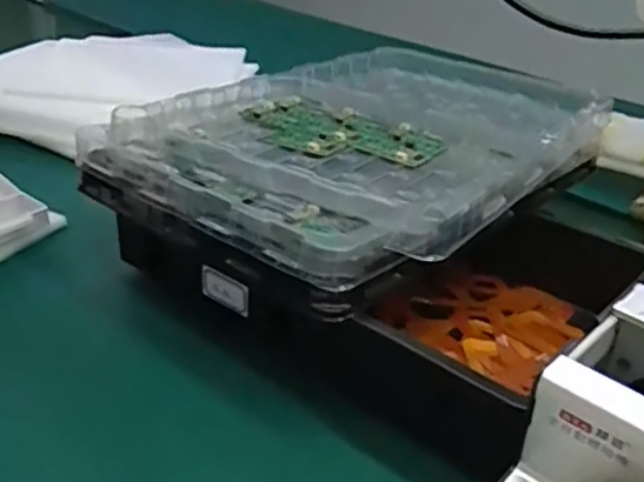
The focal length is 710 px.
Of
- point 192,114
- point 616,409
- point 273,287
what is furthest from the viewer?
point 192,114

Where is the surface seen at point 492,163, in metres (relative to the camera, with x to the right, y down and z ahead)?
(0.143, -0.065, 0.592)

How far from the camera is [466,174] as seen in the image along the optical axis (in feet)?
1.966

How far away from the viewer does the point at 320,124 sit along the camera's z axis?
697 millimetres

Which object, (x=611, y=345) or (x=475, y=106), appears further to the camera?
(x=475, y=106)

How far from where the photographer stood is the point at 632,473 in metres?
0.339

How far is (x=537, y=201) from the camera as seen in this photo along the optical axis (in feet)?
2.294

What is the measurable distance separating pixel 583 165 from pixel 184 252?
44.0 cm

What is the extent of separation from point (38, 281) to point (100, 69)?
0.776 metres

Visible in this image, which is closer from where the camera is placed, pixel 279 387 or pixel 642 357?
pixel 642 357

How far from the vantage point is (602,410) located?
0.337 metres

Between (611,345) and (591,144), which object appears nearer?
(611,345)

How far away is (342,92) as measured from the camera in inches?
30.92

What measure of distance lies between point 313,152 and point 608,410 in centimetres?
35.3

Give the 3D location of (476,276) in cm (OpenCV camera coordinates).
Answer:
(15.6, 3.6, 71.5)

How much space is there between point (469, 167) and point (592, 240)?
18.0 cm

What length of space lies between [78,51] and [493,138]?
983 mm

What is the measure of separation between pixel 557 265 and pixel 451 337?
7.16 inches

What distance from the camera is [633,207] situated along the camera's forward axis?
0.837m

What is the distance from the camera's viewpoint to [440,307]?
2.145ft

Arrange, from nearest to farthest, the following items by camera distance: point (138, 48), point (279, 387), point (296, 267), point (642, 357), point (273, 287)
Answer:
point (642, 357), point (296, 267), point (273, 287), point (279, 387), point (138, 48)

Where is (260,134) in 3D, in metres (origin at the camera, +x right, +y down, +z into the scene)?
(-0.057, -0.099, 0.663)

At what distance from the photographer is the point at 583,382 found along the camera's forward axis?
1.140 ft
